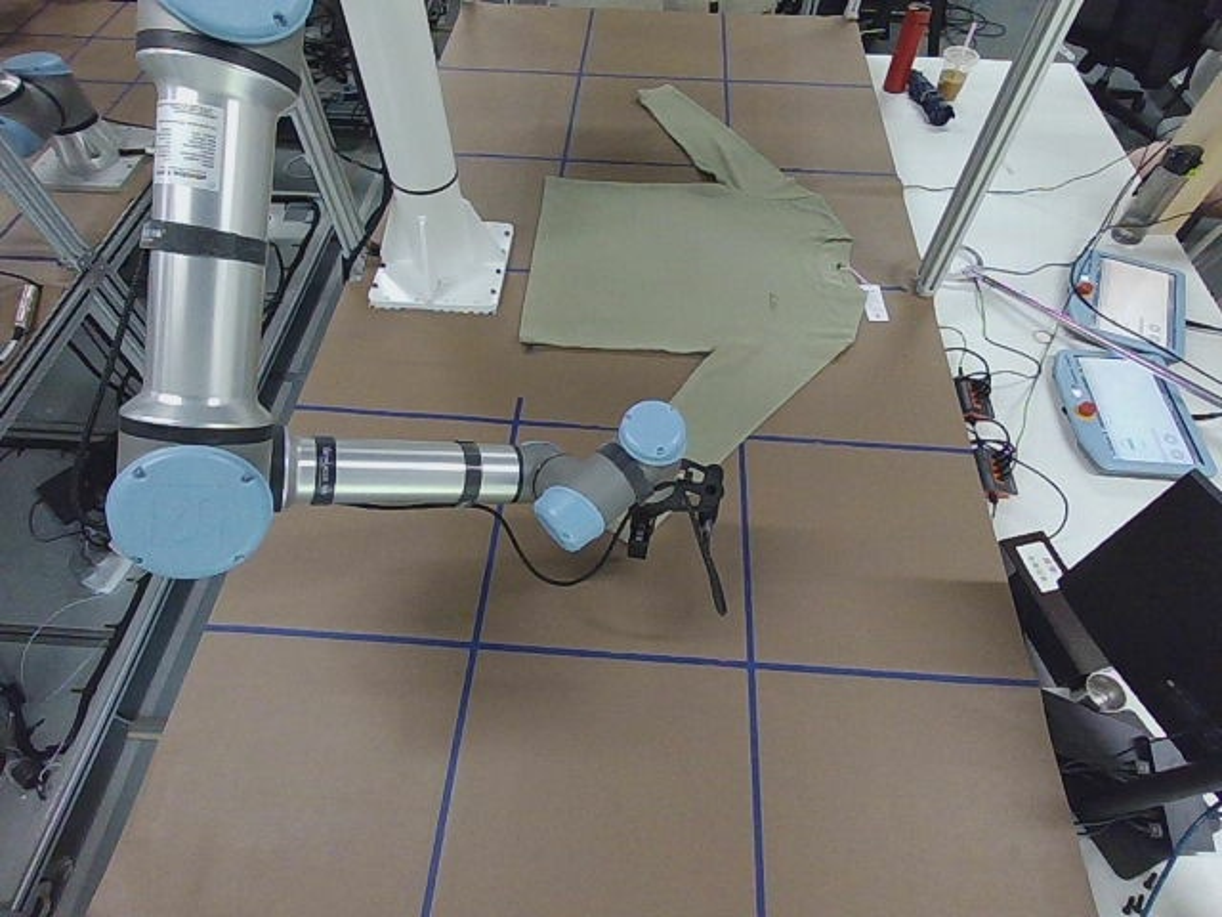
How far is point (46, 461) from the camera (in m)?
2.059
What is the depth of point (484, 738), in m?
0.950
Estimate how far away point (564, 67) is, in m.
1.964
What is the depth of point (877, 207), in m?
1.623
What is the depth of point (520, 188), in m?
1.644
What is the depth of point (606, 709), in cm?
97.1
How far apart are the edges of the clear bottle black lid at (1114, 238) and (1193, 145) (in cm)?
22.7
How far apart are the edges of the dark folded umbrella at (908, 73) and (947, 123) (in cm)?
23.1
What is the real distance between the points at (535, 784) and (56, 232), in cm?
147.1
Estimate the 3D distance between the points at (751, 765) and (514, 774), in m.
0.312
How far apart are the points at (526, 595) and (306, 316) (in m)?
1.909
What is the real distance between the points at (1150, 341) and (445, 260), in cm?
146.6
